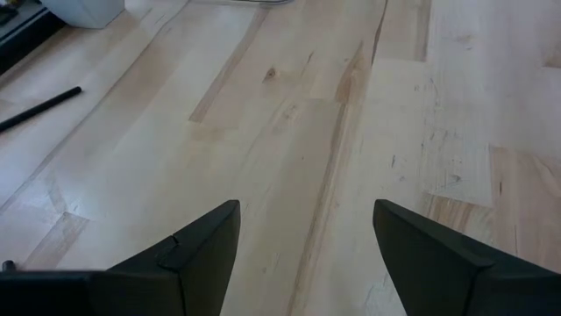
shallower of the spot at pixel (152, 230) and the spot at pixel (245, 144)	spot at pixel (152, 230)
the spot at pixel (428, 150) z-depth (cm)	19
estimated depth of the spot at pixel (153, 130) (cm)	22
the spot at pixel (177, 257) camera depth (cm)	6
distance the spot at pixel (428, 150) to the spot at pixel (177, 257) (cm)	18
direct distance the spot at pixel (245, 144)–the spot at pixel (153, 130) (cm)	8
straight-line distance the spot at pixel (230, 184) to the spot at pixel (152, 230) (cm)	6
the spot at pixel (477, 188) camera depth (cm)	17
